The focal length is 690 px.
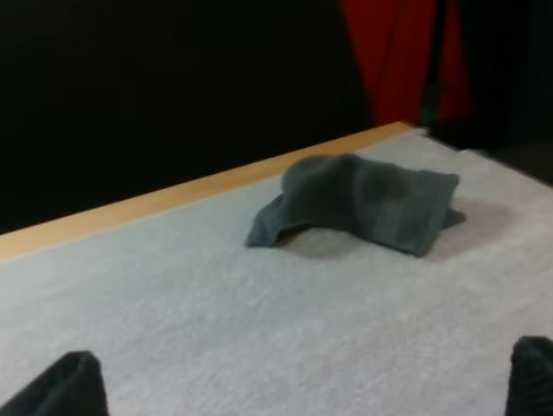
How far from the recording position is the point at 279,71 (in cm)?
114.6

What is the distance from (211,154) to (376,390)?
0.682 meters

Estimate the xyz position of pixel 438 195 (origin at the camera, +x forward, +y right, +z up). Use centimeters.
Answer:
(73.6, 17.3, 1.4)

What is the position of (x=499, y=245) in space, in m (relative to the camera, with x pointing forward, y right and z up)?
(0.710, 0.230, -0.039)

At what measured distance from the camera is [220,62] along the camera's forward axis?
3.551ft

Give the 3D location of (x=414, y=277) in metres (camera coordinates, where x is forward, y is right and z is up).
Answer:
(0.664, 0.134, -0.067)

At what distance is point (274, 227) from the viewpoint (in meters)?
0.706

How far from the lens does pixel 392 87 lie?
1.290m

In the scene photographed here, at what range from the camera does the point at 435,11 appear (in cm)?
125.1

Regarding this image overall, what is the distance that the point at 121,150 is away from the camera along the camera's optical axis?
1058 millimetres

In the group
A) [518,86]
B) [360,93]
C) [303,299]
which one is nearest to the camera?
[303,299]

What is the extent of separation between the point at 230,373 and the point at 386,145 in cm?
48.4

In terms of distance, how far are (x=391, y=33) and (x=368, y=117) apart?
0.155 meters

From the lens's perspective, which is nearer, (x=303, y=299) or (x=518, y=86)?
(x=303, y=299)

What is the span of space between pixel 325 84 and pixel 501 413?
2.601 feet

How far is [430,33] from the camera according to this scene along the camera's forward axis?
1.275 m

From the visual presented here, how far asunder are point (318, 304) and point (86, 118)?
21.28 inches

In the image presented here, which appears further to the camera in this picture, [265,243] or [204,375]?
[265,243]

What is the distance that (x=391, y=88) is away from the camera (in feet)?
4.232

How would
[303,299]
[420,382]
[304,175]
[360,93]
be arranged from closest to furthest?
[420,382]
[303,299]
[304,175]
[360,93]

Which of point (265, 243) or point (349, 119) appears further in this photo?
point (349, 119)

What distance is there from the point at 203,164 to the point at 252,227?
441mm

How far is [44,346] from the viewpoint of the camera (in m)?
0.589
